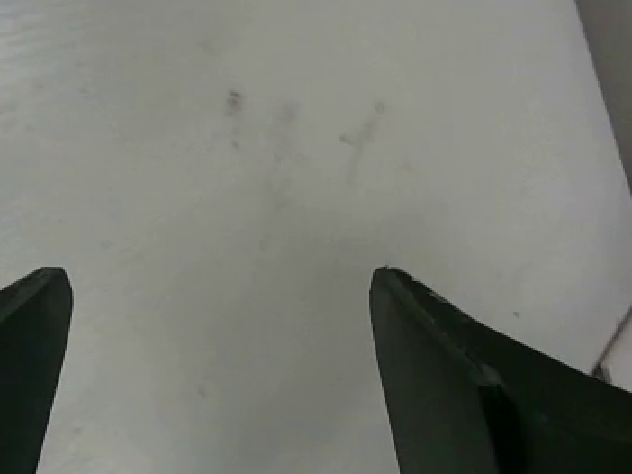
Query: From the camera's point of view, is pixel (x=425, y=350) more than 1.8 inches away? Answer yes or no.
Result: yes
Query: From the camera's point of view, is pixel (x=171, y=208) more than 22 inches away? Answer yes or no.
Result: no
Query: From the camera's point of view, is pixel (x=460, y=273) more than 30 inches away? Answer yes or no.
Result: no
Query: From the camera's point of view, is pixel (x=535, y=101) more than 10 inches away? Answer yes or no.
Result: yes
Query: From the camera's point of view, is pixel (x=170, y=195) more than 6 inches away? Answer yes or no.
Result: yes
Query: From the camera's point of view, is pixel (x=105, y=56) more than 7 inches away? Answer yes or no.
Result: yes
